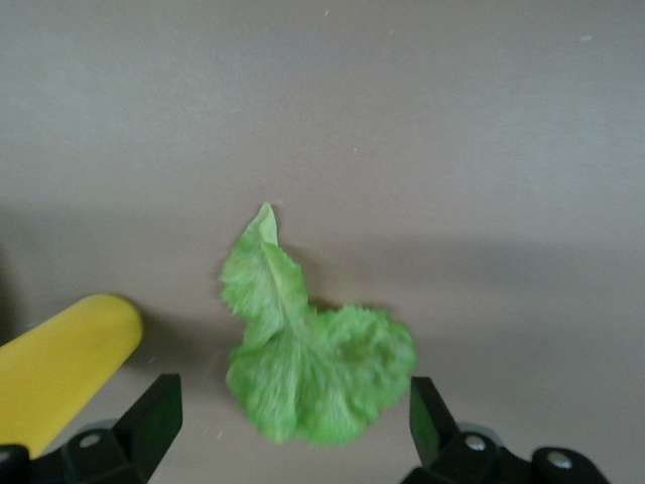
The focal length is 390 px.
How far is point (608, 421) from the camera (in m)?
0.288
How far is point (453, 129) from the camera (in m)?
0.245
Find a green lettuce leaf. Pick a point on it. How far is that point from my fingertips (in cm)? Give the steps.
Where the fingertips would meet: at (299, 385), depth ≈ 16.4 cm
Green lettuce leaf: at (302, 363), depth ≈ 25.7 cm
Forward = object depth - fingertip depth = 25.7 - 16.4 = 9.3 cm
Right of the fingertips ≈ -0.4 cm
Down from the fingertips ≈ 1.9 cm
Straight-line distance = √(forward² + right² + down²) = √(9.3² + (-0.4)² + 1.9²) = 9.5 cm
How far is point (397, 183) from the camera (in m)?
0.250
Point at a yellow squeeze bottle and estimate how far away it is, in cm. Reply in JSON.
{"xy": [60, 369], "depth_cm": 17.7}
